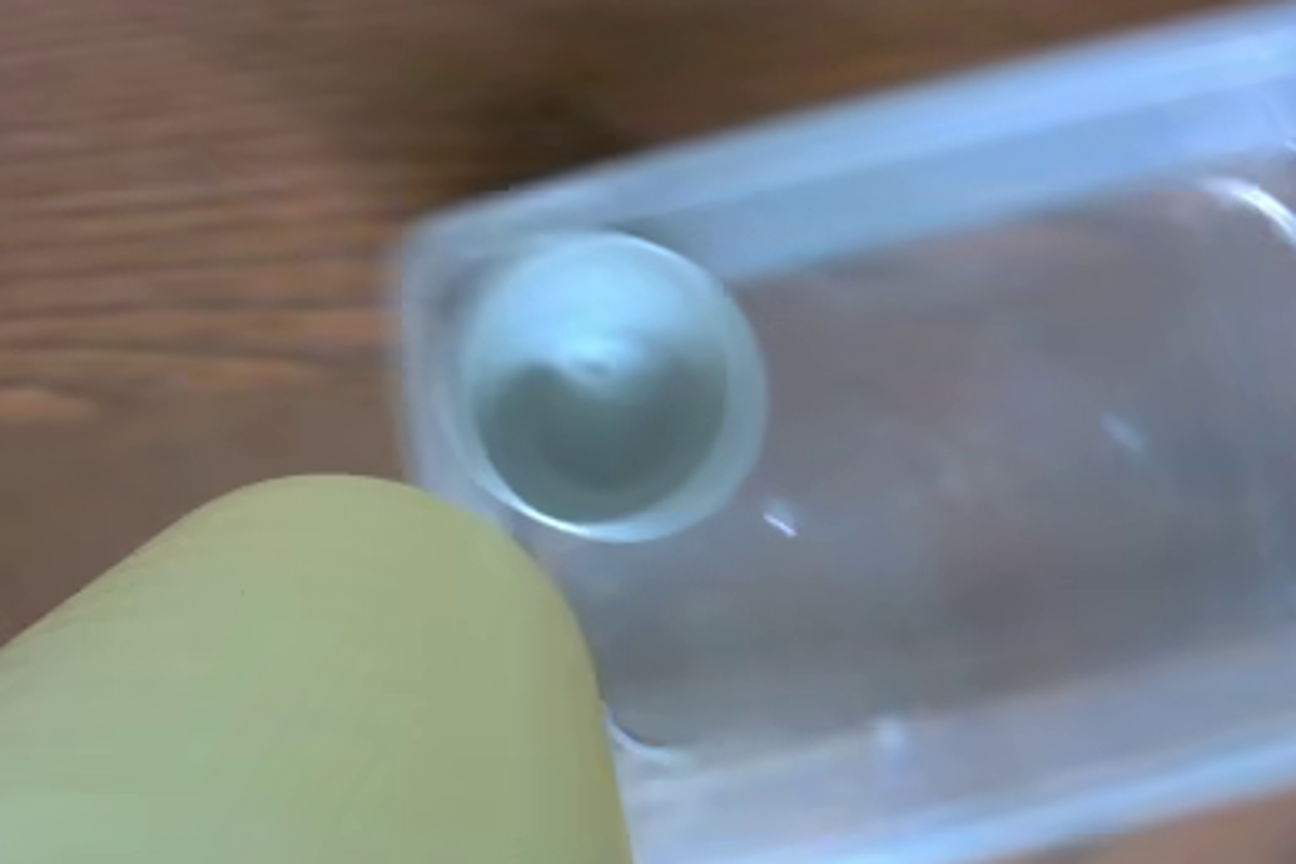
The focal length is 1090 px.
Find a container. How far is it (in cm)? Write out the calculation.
Position in the image: (1193, 530)
Edges: (980, 75), (1160, 814)
Size in pixels = sqrt((1160 - 980)**2 + (814 - 75)**2) = 761 px
Physical size ~ 26.2 cm
Depth = focal length * physical size / size in pixels = 1090 * 26.2 / 761 = 37.5 cm
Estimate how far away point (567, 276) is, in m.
0.296
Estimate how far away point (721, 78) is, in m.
0.364
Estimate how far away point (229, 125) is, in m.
0.361
